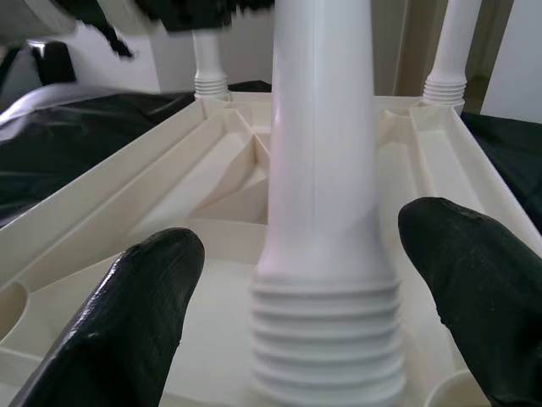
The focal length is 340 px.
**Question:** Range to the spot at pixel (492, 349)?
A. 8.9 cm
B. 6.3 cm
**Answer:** B. 6.3 cm

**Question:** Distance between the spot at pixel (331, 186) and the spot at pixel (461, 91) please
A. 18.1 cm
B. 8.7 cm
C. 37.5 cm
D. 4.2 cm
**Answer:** C. 37.5 cm

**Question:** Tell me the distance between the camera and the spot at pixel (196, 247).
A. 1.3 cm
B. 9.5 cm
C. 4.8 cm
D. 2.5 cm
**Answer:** B. 9.5 cm

